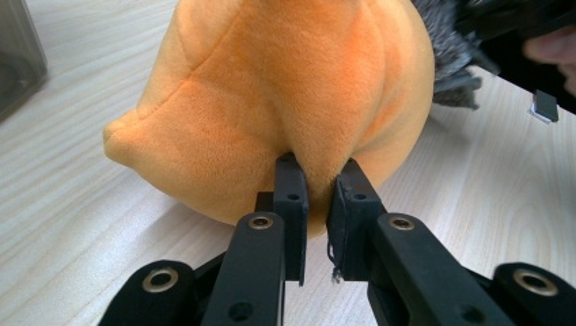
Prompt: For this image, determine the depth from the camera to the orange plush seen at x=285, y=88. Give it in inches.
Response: 4.1

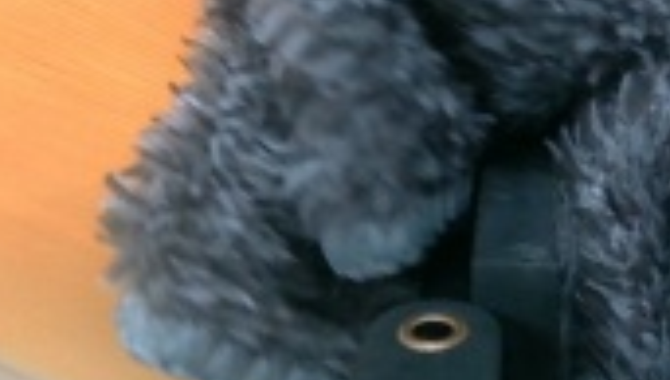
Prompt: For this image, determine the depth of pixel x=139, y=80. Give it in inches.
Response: 3.9

